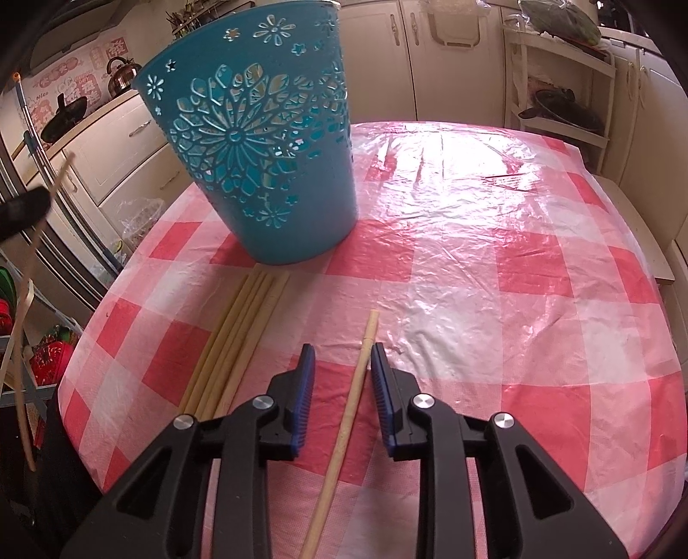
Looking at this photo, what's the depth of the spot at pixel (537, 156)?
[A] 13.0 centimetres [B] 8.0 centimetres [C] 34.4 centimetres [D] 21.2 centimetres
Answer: D
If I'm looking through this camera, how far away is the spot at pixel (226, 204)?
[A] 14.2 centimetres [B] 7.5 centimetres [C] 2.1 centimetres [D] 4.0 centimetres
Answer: A
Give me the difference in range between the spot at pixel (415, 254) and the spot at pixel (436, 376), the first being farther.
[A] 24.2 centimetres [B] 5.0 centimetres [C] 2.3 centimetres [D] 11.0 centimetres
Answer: B
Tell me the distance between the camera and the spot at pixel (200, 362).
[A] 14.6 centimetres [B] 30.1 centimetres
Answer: A
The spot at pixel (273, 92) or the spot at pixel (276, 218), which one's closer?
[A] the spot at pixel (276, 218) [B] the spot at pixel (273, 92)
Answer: B
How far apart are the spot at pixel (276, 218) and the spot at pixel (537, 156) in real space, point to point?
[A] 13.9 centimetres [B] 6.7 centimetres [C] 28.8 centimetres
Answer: C
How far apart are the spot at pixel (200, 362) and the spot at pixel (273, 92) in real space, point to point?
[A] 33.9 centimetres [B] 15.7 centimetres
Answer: B
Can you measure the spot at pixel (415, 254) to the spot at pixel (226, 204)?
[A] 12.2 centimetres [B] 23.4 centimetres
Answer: A
